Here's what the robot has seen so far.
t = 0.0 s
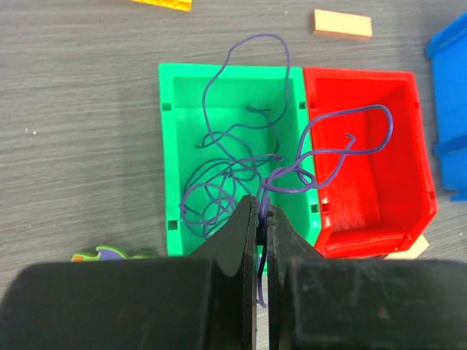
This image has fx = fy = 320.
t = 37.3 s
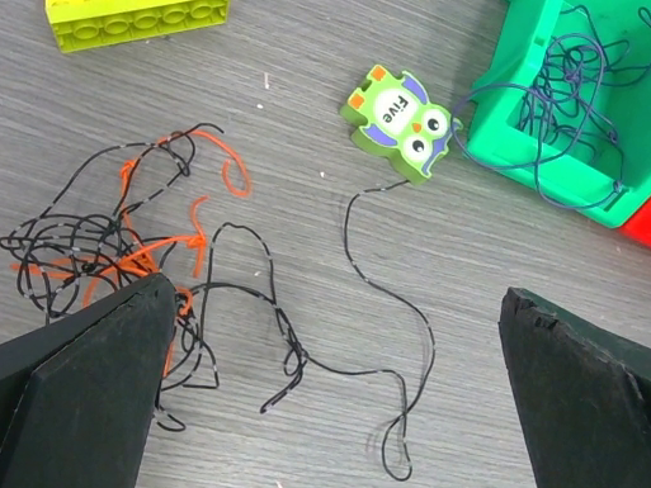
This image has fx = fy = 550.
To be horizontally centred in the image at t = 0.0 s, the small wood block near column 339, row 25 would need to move left.
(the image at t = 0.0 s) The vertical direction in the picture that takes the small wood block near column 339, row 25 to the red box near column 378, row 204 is down.
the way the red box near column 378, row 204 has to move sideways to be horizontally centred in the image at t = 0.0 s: left.
